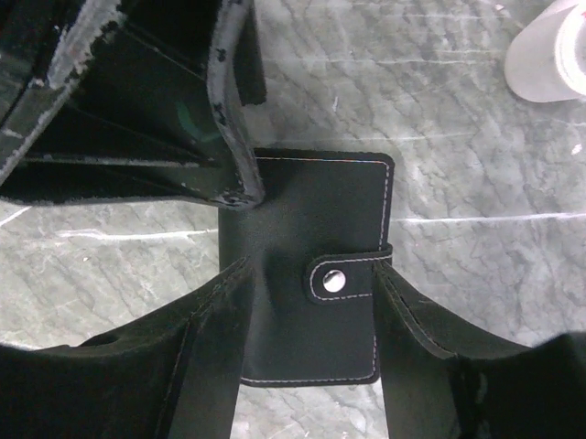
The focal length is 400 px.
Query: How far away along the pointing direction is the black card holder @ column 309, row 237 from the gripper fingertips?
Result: around 18 millimeters
